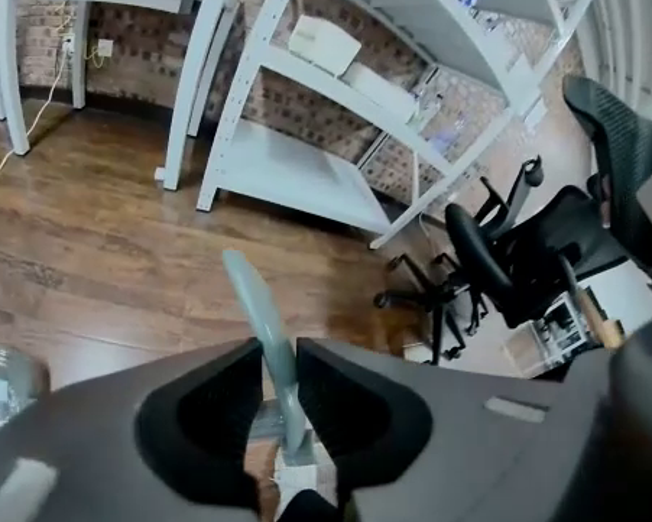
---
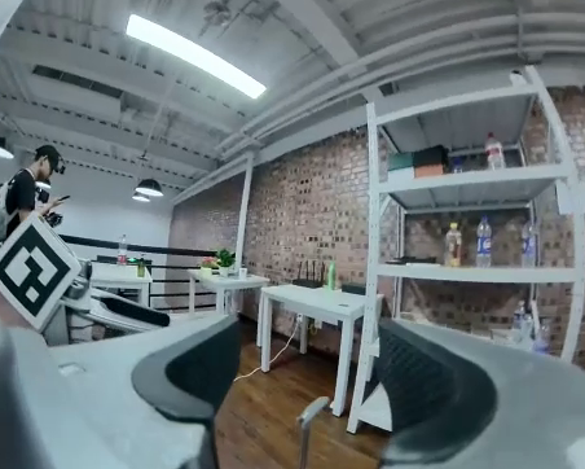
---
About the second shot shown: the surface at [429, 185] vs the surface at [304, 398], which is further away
the surface at [304, 398]

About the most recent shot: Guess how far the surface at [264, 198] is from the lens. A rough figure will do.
Maybe 2.64 metres.

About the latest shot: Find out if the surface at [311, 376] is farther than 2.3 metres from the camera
nope

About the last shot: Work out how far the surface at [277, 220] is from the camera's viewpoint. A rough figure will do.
It's 2.41 metres away.

